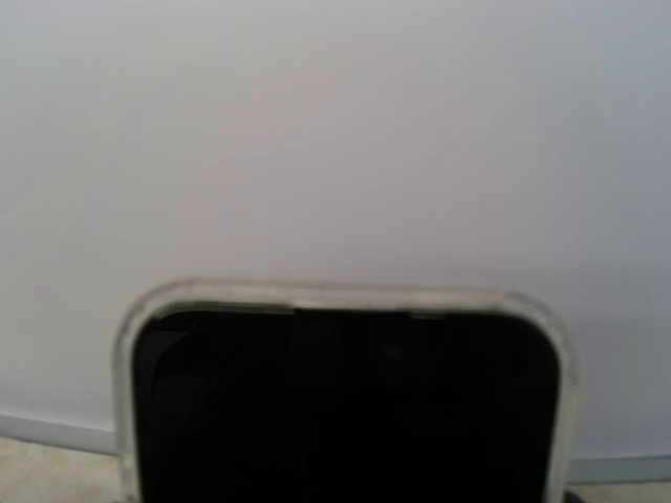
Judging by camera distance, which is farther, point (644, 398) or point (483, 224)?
point (644, 398)

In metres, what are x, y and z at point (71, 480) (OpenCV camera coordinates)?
(-0.171, 0.151, 0.317)

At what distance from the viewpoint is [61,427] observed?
36.4 cm

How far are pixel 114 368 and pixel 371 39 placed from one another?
26.4 cm

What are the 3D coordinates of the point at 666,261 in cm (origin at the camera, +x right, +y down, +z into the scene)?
(18.8, 0.5, 27.1)

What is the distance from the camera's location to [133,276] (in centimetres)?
30.8

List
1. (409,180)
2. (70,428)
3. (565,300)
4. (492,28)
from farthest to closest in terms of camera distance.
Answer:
(70,428) > (565,300) > (409,180) > (492,28)

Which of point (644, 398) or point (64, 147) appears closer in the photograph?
point (64, 147)

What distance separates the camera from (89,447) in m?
0.35

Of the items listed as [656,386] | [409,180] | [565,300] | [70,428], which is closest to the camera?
[409,180]

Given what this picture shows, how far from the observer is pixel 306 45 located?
0.24 m

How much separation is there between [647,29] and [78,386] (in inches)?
16.14

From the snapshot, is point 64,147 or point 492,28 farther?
point 64,147

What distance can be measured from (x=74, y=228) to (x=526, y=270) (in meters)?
0.26

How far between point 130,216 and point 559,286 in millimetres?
244

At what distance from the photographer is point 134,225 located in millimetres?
293

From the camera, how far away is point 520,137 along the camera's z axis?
0.25m

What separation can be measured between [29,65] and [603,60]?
0.29 meters

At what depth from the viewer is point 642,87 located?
0.23m

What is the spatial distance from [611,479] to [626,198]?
0.19 meters

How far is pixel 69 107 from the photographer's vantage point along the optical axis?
0.27 meters

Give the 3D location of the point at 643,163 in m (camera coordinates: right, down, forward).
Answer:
(0.160, -0.045, 0.249)

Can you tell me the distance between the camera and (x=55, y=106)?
0.27m
